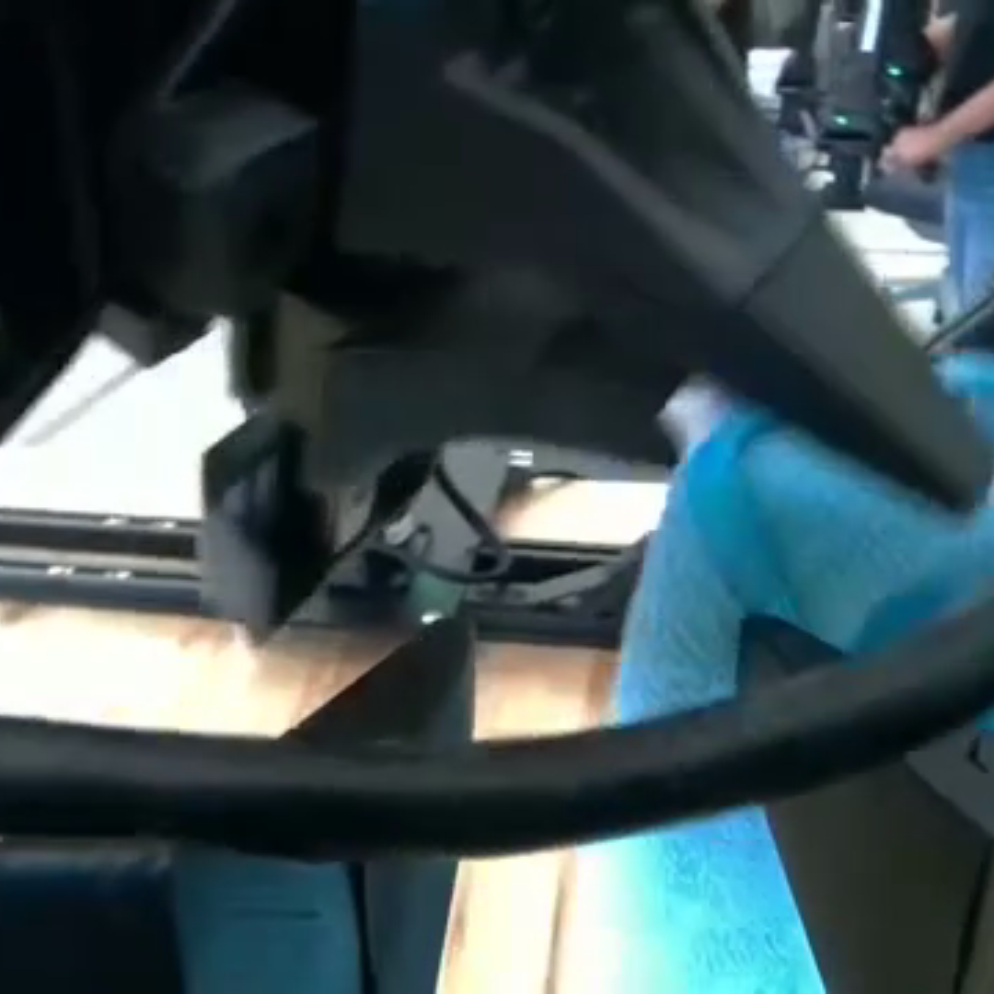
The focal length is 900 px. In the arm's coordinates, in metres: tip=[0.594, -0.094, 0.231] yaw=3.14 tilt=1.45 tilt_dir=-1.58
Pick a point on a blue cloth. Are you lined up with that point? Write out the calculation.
Blue cloth: pixel (788, 539)
Spot straight below the gripper: (621, 661)
Error right in the image: about 0.021 m
Error up in the image: about 0.010 m
Image right, in the arm's axes = (cos(yaw), sin(yaw)) = (cos(3.14), sin(3.14)) = (-1.000, 0.002)
Image up, in the arm's axes = (-sin(yaw), cos(yaw)) = (-0.002, -1.000)
Move = error right * image right + error up * image up = 0.021 * (-1.000, 0.002) + 0.010 * (-0.002, -1.000) = (-0.021, -0.010) m
Target = tip + move = (0.594, -0.094) + (-0.021, -0.010) = (0.573, -0.104) m
Length of the move = sqrt((-0.021)^2 + (-0.010)^2) = 0.023 m
Lined up (within 0.02 m)? 0.023 >= 0.02, so no
